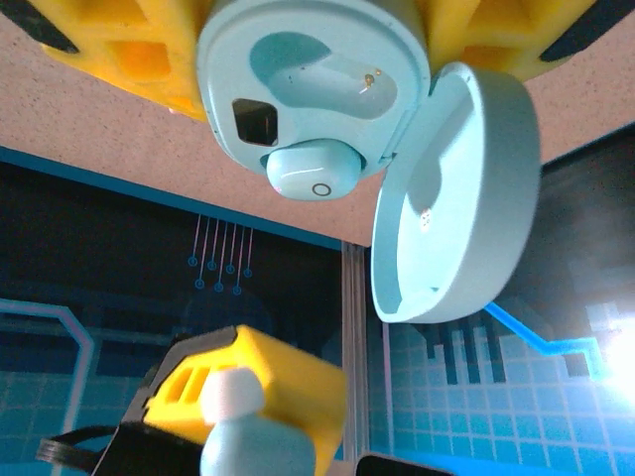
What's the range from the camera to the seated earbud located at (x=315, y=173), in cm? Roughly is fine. Around 8 cm
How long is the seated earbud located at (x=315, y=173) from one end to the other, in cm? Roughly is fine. Around 2 cm
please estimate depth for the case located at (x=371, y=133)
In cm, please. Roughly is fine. Around 7 cm
